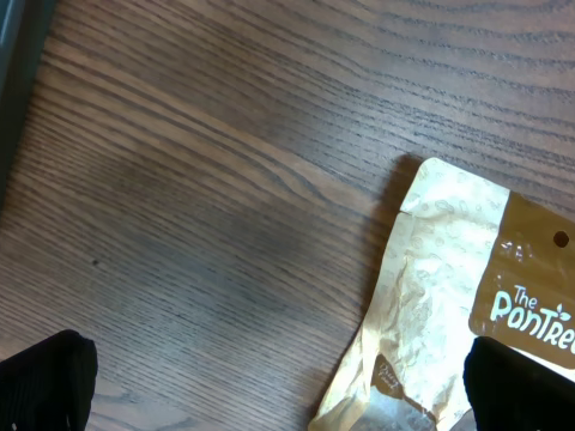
Question: From where this photo was taken, how far away is the brown pouch at column 502, row 273?
Answer: ~17.3 cm

Question: Must the end effector translate rightward to align with the brown pouch at column 502, row 273?
Answer: Yes

